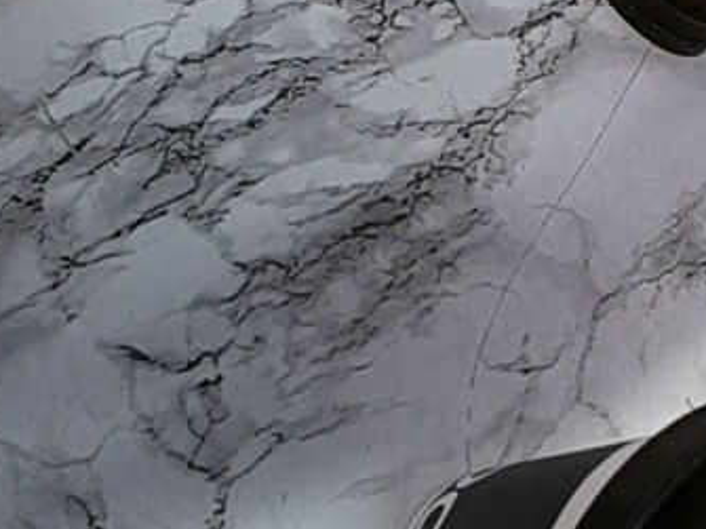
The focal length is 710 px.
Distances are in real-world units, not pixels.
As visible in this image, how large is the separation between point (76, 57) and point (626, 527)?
0.610 ft

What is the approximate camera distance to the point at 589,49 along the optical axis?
27.2cm

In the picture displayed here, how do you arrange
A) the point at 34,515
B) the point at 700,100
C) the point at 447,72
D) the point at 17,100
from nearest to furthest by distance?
the point at 34,515
the point at 17,100
the point at 447,72
the point at 700,100

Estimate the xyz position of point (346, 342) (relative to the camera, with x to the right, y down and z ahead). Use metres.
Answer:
(-0.002, 0.022, 0.203)

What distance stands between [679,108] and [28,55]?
256 millimetres

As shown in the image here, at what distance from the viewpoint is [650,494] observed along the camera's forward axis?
9.1 cm

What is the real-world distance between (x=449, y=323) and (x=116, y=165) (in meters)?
0.109

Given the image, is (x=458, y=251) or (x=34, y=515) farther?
(x=458, y=251)

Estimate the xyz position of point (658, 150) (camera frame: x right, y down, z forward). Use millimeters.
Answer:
(125, -49, 274)

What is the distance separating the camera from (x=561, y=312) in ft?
0.769

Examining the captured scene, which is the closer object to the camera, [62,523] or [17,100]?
[62,523]

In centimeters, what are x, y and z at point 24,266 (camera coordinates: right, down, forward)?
(-8.7, -0.1, 17.4)

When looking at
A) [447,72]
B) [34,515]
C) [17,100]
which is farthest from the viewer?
[447,72]

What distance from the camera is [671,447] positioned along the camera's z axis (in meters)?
0.097

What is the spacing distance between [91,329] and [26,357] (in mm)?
19

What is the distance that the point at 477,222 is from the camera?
0.230 m

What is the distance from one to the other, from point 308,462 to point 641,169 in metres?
0.175

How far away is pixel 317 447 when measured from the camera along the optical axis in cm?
19.2

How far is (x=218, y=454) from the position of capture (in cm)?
18.1

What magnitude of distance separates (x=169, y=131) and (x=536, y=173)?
0.412 feet

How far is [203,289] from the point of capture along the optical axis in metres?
0.191

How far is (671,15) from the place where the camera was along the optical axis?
0.276 meters

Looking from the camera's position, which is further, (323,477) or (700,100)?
(700,100)
